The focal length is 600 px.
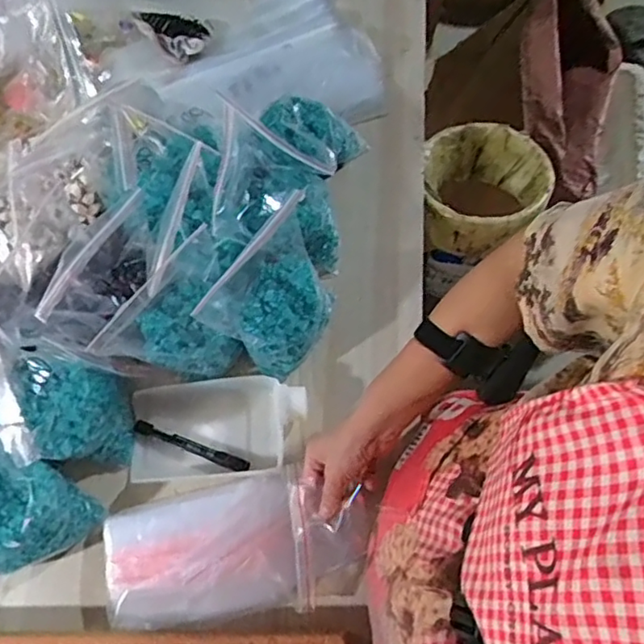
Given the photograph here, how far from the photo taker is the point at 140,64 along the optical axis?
827 mm

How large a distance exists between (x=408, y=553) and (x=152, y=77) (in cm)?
70.0

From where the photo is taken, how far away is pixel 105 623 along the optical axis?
1.993 ft

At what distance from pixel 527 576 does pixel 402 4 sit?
79.6 cm

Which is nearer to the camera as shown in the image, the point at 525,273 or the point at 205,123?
the point at 525,273

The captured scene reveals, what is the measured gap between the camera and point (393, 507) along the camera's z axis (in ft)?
1.69

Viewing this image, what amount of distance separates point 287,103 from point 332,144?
0.07m

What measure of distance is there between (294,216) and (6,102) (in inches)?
18.31

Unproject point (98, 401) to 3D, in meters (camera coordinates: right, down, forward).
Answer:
(-0.232, 0.083, 0.625)

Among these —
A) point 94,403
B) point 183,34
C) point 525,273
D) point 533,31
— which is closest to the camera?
point 525,273

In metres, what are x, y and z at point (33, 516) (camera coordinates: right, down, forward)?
(-0.274, 0.185, 0.572)

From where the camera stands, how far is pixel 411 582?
0.43 m

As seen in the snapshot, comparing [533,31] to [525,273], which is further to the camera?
[533,31]

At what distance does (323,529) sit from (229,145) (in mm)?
404

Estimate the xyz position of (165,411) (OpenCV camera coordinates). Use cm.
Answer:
(-17.6, 10.0, 67.3)

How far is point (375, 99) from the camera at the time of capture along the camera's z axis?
791 millimetres

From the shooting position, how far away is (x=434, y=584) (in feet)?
1.36

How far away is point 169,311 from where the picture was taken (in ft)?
2.10

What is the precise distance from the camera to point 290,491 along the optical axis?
60.8 cm

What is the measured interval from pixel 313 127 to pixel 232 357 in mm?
280

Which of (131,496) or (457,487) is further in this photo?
(131,496)

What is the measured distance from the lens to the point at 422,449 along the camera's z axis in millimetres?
542

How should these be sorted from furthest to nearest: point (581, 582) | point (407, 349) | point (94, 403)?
point (94, 403), point (407, 349), point (581, 582)
